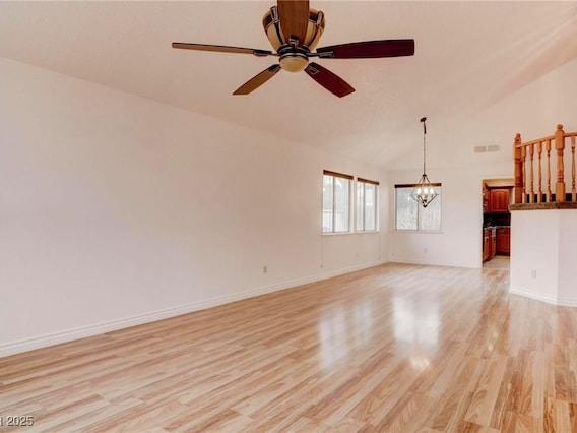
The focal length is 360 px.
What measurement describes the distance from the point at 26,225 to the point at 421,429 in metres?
3.54

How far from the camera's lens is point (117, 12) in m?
2.86

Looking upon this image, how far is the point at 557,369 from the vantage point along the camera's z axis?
2.76 m

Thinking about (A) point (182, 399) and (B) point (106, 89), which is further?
(B) point (106, 89)

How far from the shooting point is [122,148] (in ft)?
12.8

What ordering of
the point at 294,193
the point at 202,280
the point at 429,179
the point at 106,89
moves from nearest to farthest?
the point at 106,89 < the point at 202,280 < the point at 294,193 < the point at 429,179

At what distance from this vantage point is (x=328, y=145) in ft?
22.4

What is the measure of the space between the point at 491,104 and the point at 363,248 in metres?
4.07

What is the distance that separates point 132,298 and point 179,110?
7.50 ft

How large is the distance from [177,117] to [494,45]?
4199 mm

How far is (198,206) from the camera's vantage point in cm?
466

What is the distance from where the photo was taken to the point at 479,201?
8.38 metres

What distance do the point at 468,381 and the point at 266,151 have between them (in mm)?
4185

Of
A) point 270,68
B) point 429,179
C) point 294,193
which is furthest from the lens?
point 429,179

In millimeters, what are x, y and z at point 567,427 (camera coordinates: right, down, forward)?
(1601, 1210, 1985)

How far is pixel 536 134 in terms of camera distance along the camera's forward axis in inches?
269

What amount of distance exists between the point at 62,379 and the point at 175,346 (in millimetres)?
914

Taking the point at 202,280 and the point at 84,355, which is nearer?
the point at 84,355

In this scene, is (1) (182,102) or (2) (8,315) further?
(1) (182,102)

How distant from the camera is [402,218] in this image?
31.7 ft

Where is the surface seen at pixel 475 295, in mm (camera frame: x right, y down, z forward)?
(2982, 1252, 5548)

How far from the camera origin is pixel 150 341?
3.53 meters

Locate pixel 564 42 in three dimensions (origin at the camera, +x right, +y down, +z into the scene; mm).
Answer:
(4302, -2717, 5393)
